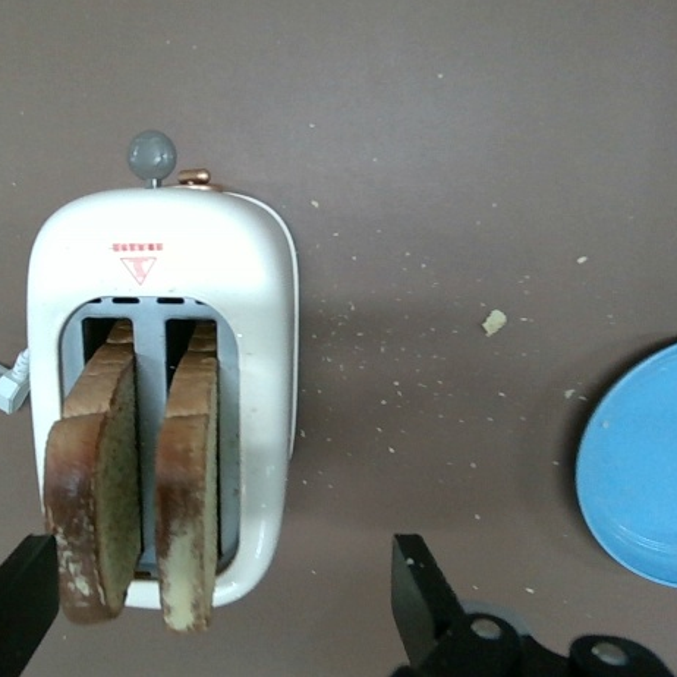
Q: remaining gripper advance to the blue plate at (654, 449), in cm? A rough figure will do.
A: The fingertips would come level with the blue plate at (654, 449) after a forward move of 26 centimetres.
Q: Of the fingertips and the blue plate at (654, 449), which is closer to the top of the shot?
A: The blue plate at (654, 449) is closer to the top edge than the fingertips.
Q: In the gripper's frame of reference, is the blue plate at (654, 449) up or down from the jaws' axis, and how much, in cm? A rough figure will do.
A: The up/down offset of the blue plate at (654, 449) from the tool axis, in the gripper's frame, is 5 centimetres down.
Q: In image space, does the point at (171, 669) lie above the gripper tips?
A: No.
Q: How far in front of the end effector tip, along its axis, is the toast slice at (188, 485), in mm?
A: The toast slice at (188, 485) lies ahead of the gripper tips, along the gripper axis, by 44 millimetres.
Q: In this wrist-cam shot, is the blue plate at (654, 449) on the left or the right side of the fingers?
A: Relative to the gripper, the blue plate at (654, 449) is on the right.
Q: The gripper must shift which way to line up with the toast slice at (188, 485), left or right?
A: From the hand's current position, the toast slice at (188, 485) is to the left.
